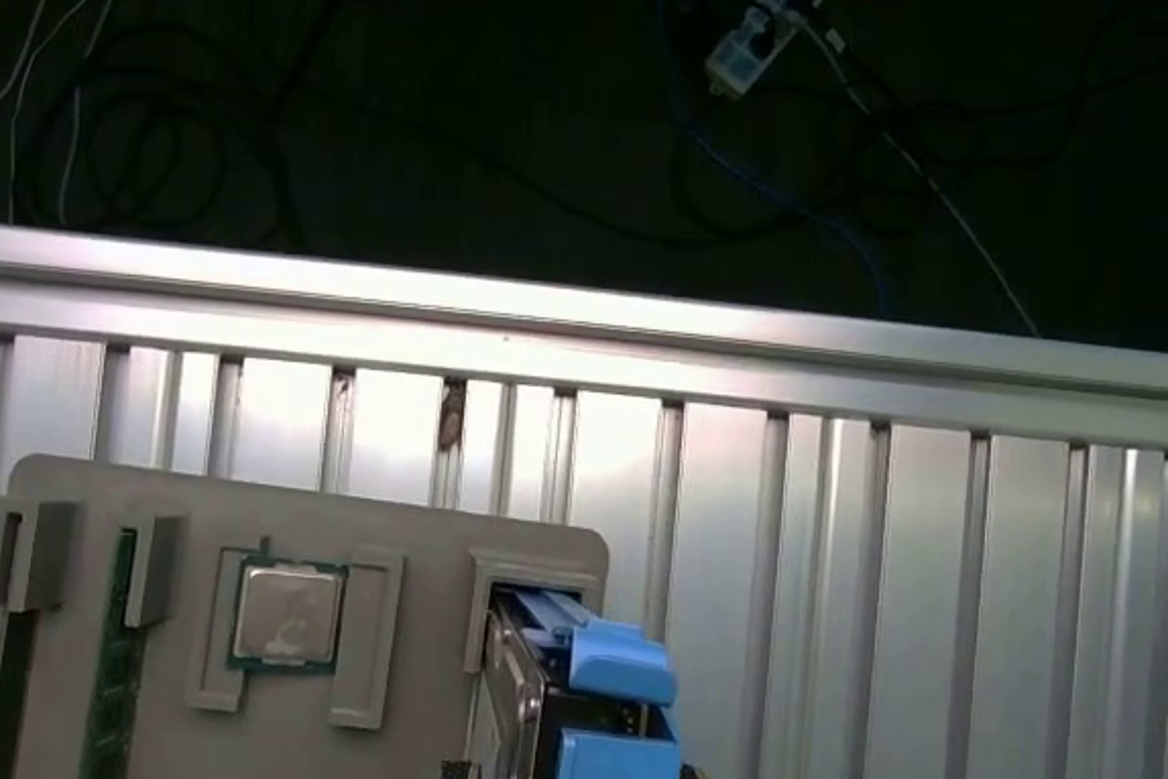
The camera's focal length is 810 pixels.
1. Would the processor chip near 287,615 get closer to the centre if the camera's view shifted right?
no
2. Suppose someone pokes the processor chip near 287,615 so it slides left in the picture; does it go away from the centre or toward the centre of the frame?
away from the centre
